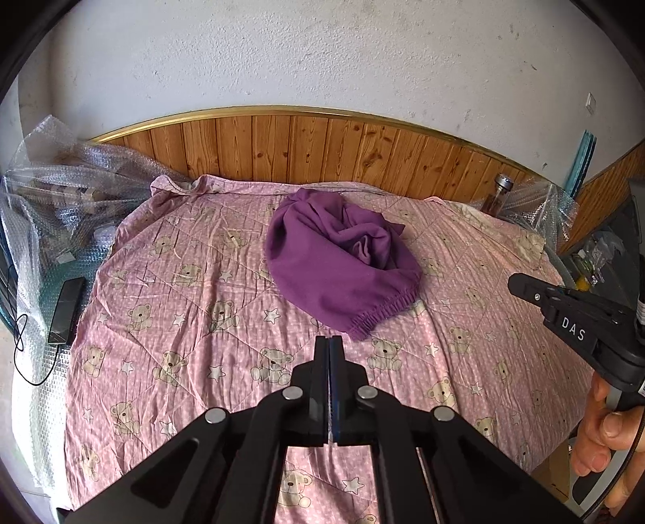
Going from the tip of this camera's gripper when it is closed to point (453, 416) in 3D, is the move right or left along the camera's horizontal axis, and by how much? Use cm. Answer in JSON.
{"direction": "right", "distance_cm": 4.0}

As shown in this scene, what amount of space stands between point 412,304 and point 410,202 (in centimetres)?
36.6

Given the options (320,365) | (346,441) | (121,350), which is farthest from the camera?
(121,350)

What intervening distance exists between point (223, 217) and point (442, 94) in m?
0.64

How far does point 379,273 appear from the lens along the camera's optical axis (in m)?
0.38

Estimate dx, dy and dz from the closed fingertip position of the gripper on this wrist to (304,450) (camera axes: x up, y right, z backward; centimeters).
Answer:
(-19.0, -2.6, -13.2)

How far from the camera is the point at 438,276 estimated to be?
50.0 cm

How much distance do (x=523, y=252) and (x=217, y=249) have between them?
878mm

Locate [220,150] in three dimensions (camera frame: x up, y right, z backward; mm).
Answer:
(313, -258, -519)

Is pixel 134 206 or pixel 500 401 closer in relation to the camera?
pixel 500 401

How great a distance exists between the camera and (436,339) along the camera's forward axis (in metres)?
0.39

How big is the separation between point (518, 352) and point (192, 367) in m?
0.62

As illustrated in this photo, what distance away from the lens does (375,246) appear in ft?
1.34

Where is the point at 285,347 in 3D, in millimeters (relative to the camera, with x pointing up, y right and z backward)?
(-107, -59, -361)

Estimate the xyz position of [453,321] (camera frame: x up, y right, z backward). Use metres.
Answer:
(-0.086, 0.251, -0.430)

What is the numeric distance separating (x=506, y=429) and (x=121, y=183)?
0.98m

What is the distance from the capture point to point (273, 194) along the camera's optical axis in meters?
0.60

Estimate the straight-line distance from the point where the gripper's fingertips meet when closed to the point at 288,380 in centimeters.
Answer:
23.4

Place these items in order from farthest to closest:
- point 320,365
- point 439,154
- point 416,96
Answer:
1. point 439,154
2. point 416,96
3. point 320,365

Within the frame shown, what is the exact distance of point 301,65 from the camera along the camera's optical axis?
15.45 inches

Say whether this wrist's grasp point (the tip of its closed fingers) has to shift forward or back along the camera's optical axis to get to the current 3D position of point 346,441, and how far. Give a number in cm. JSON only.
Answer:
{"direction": "back", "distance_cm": 6.6}

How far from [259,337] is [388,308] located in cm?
21.2

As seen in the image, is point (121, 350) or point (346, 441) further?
point (121, 350)

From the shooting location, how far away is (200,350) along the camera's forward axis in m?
0.33

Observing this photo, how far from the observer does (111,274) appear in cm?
38.4

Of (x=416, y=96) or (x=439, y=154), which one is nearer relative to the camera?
(x=416, y=96)

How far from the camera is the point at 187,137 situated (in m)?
0.47
